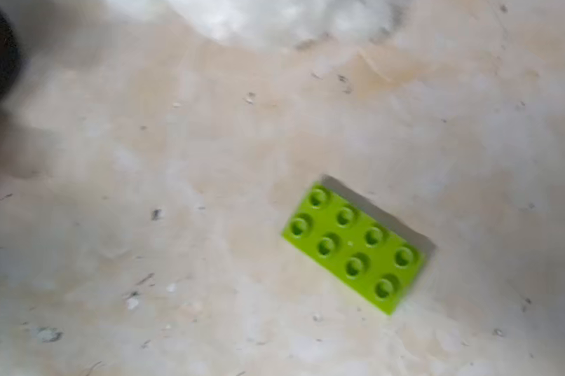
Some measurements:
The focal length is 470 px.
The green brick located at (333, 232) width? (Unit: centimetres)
approximately 3.0 centimetres
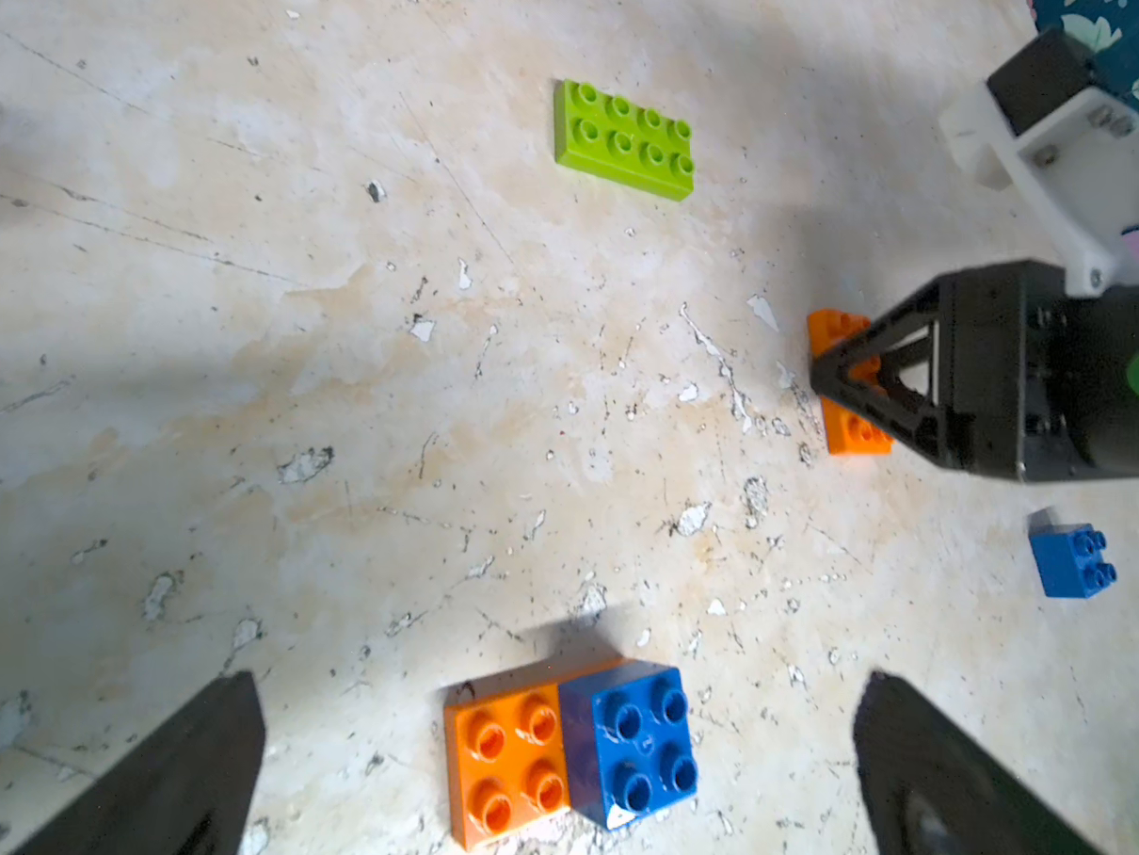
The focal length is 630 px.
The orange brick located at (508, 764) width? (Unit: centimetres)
approximately 3.3 centimetres
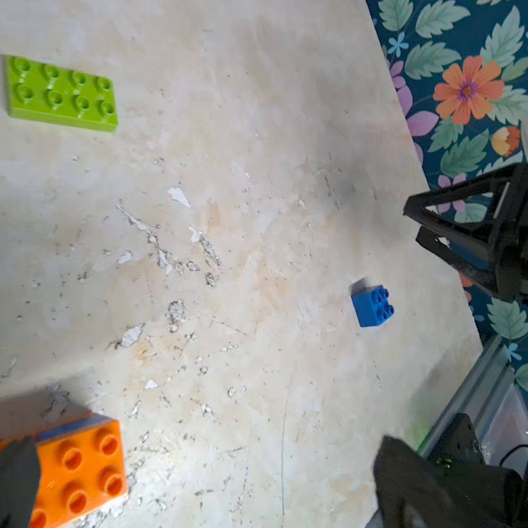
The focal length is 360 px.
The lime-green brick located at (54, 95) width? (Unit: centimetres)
approximately 3.3 centimetres
